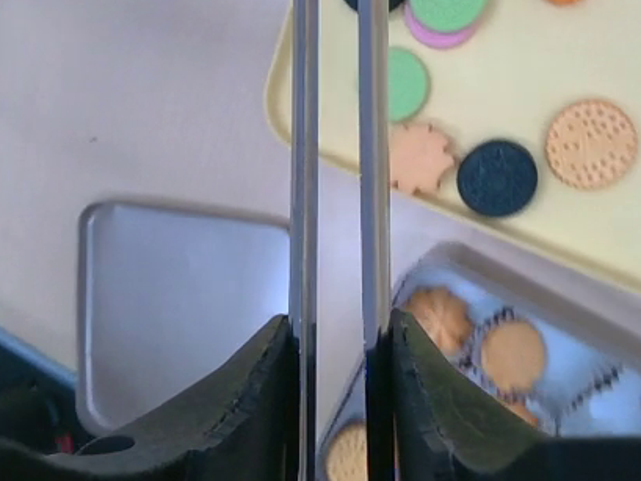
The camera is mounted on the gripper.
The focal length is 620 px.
- If this photo were flipped left to right, which half would the black cookie seen at column 496, row 176 appear in, left or right?
= left
- On a centred gripper, which side is a bumper pad against the pink cookie seen at column 430, row 38 least needed, right or left?
= left
- If the image were rotated 90 degrees clockwise, would the tan round cookie seen at column 593, row 137 be below or above the pink cookie seen at column 430, row 38?
= below
- After the wrist spins the camera half a turn around its viewing axis, where would the tan round cookie seen at column 593, row 137 be relative to the black cookie seen at column 496, row 176: left or right?
= left
